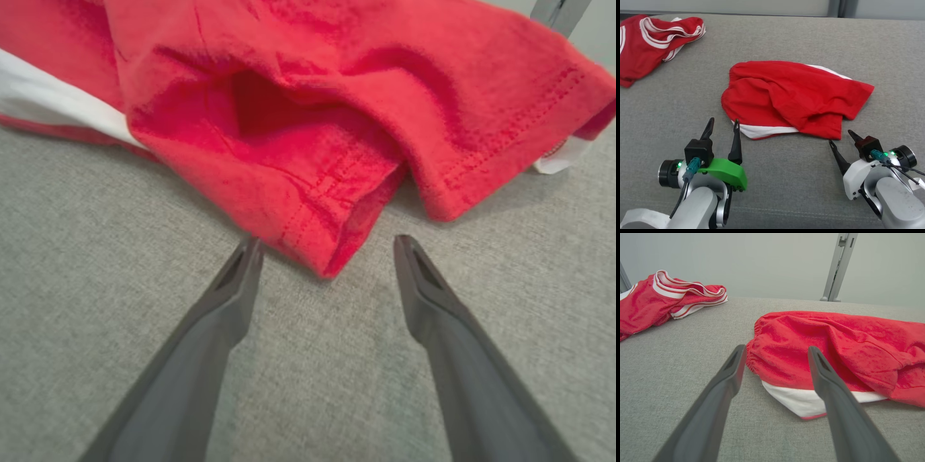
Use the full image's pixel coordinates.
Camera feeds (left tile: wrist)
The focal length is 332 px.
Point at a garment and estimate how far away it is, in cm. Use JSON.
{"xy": [301, 79], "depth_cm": 11.8}
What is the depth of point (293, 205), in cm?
11.5
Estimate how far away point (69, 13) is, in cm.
14.2
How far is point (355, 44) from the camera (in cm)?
13.2
